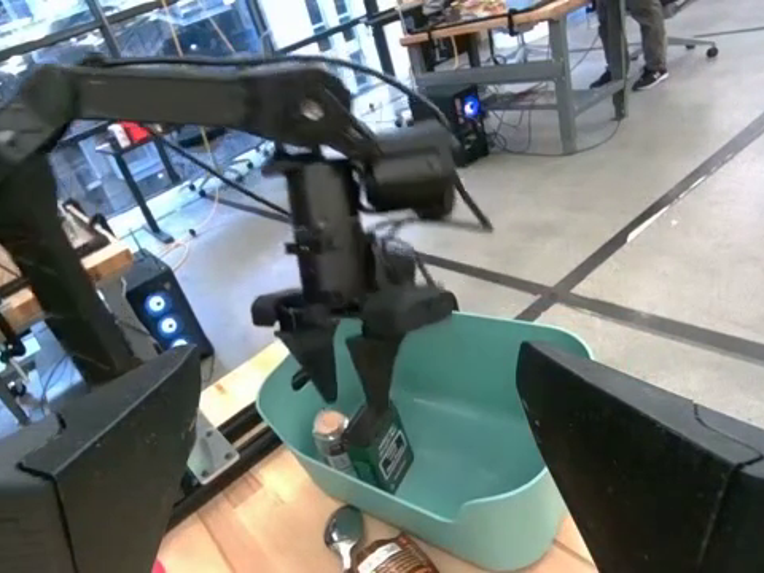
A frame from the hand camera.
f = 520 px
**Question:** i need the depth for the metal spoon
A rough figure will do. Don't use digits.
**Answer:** forty-seven centimetres

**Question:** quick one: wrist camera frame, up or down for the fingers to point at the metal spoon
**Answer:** down

